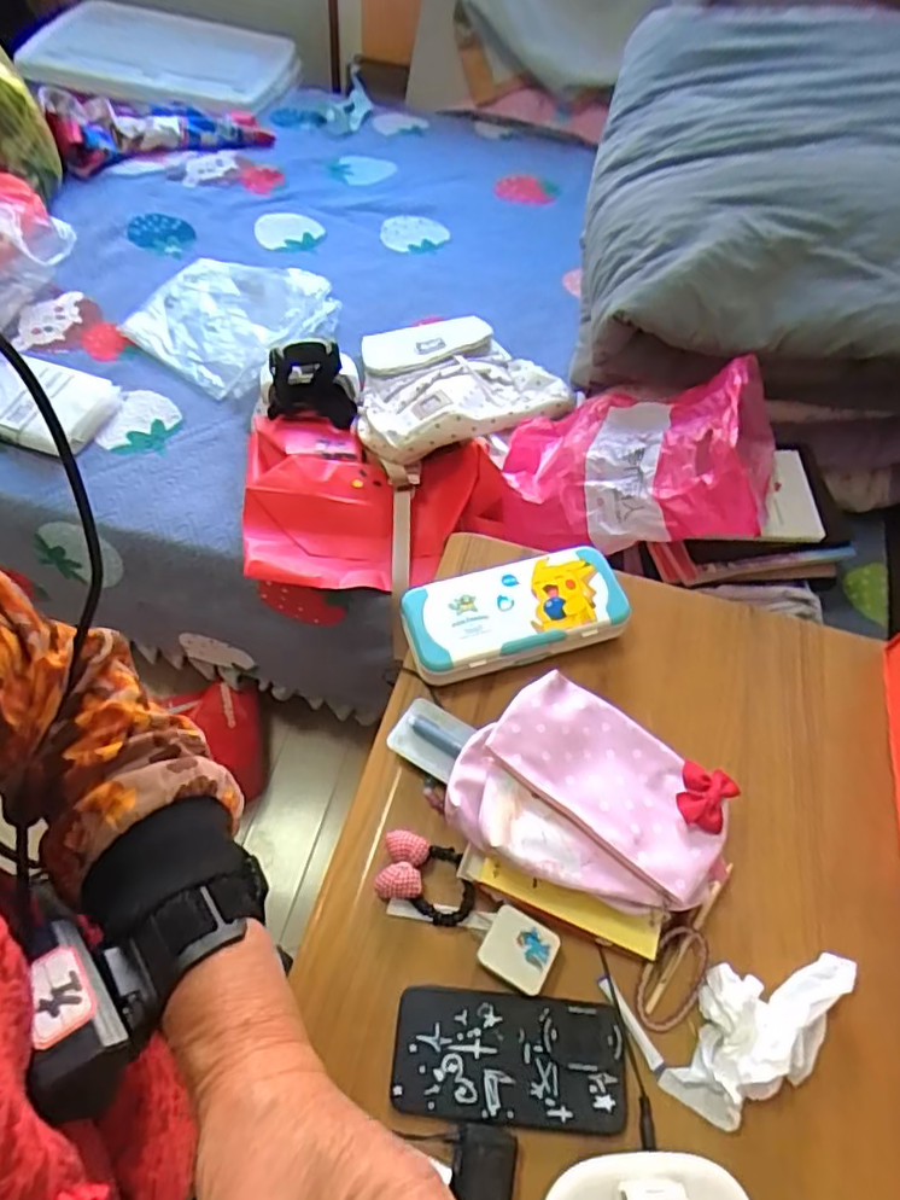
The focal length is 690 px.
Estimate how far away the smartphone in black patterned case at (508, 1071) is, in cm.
49.2
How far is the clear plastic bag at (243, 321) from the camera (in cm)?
126.3
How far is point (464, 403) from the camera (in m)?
1.09
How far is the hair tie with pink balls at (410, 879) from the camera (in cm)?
54.9
